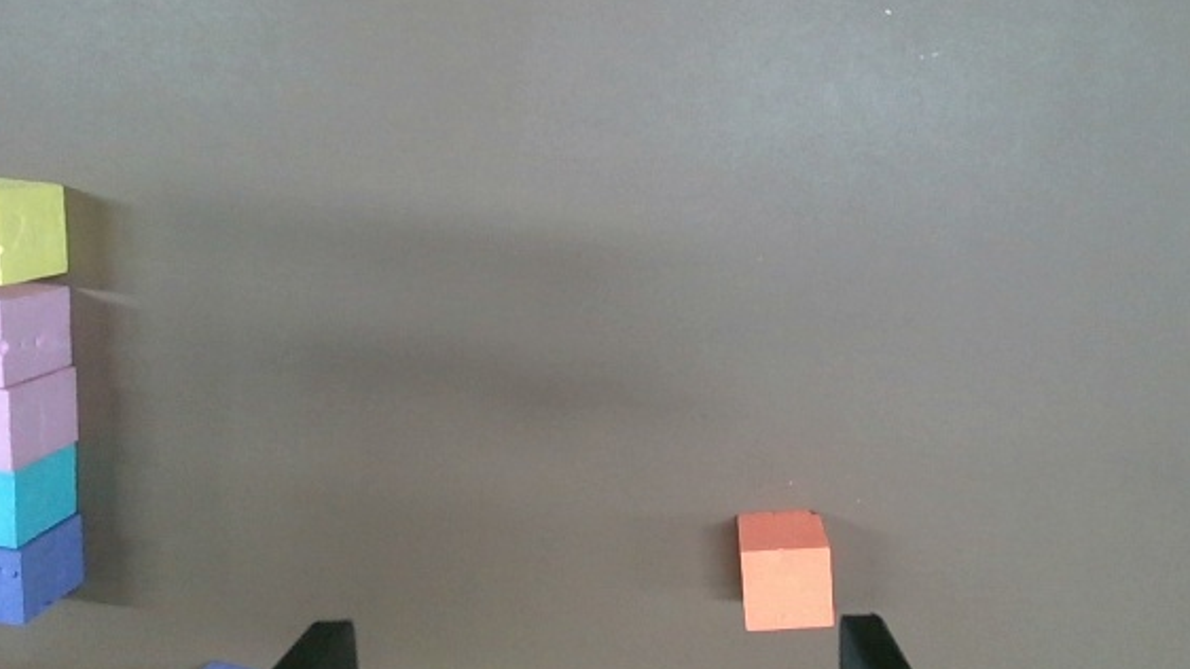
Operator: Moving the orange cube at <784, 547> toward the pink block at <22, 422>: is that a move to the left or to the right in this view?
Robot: Left.
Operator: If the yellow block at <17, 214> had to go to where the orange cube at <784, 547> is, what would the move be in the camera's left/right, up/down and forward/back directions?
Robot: Right by 20.1 inches, down by 8.8 inches, forward by 0.7 inches.
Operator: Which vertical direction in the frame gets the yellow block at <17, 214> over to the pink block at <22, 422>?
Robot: Down.
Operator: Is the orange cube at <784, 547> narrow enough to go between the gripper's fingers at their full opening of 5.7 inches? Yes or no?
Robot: Yes.
